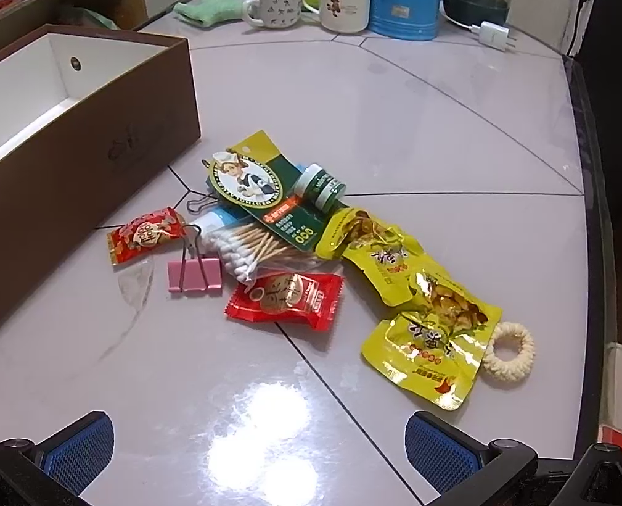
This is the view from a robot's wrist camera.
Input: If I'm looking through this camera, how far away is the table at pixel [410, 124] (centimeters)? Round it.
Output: The camera is 52 cm from the table at pixel [410, 124].
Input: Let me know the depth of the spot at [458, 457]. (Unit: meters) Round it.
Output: Somewhere near 0.10 m.
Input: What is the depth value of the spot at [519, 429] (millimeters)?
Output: It's roughly 290 mm from the lens.
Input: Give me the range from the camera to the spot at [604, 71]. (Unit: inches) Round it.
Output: Approximately 33 in.
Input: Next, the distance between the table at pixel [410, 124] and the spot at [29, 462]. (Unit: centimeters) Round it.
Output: That's roughly 52 cm.
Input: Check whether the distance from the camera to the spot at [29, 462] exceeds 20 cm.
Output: No.
